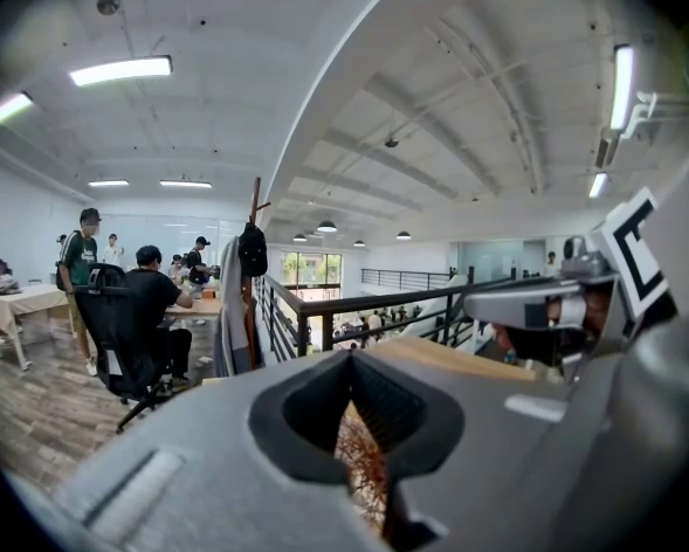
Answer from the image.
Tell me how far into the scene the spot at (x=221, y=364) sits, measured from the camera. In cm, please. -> Roughly 83 centimeters.
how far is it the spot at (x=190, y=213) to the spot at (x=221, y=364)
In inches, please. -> My estimate is 191 inches.
